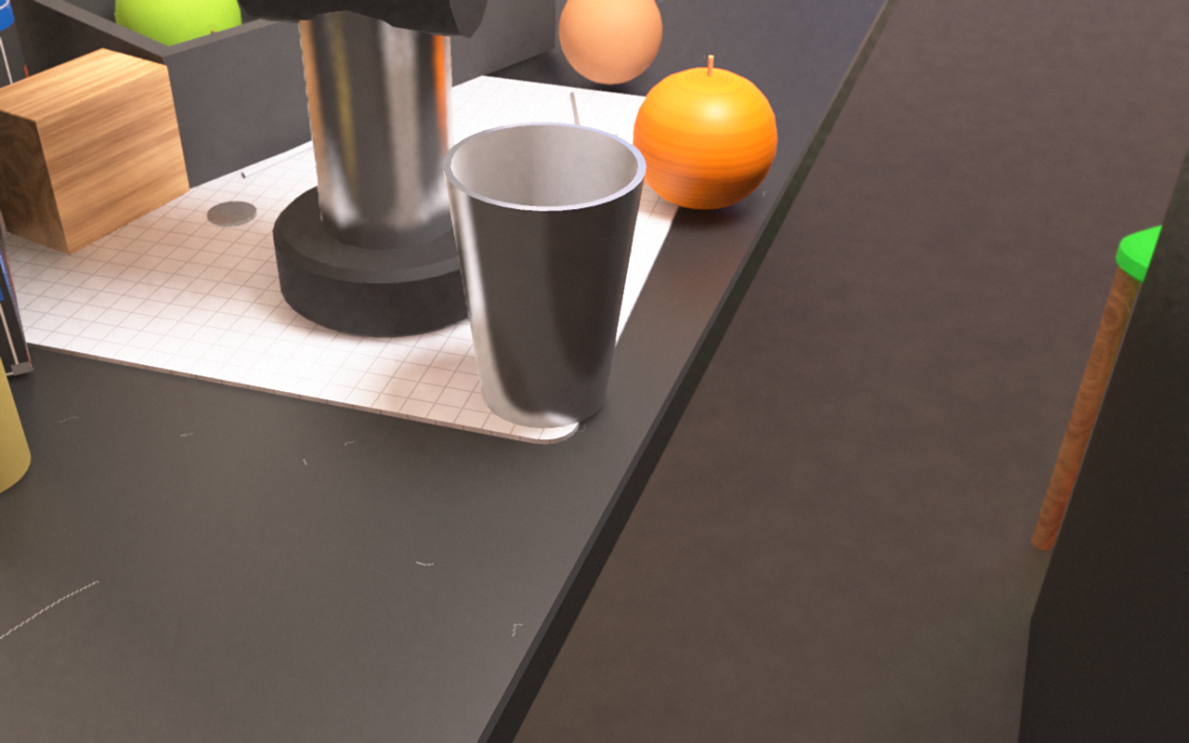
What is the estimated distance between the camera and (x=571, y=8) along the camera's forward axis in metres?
0.764

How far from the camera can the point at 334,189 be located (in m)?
0.532

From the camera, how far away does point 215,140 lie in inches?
26.08

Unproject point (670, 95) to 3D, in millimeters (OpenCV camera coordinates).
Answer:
(39, -141, 620)

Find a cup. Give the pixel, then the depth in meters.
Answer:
(543, 262), 0.442 meters

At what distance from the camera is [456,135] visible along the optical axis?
728 millimetres

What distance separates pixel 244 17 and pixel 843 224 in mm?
1686

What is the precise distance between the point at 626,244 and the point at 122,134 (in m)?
0.296

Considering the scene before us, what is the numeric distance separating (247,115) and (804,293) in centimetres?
159.9

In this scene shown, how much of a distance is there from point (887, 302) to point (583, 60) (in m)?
1.478

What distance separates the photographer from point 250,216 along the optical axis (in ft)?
2.079

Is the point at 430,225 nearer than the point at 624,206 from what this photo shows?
No

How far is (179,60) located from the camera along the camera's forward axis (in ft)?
2.053

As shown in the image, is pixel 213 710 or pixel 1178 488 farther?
pixel 1178 488

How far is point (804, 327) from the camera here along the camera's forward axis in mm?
2075

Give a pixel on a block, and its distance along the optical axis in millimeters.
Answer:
[87,149], 590 millimeters

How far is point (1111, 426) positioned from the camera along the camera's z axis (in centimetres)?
123.0

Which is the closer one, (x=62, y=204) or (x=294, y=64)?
(x=62, y=204)

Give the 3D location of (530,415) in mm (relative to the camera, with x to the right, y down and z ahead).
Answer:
(-26, 18, 493)
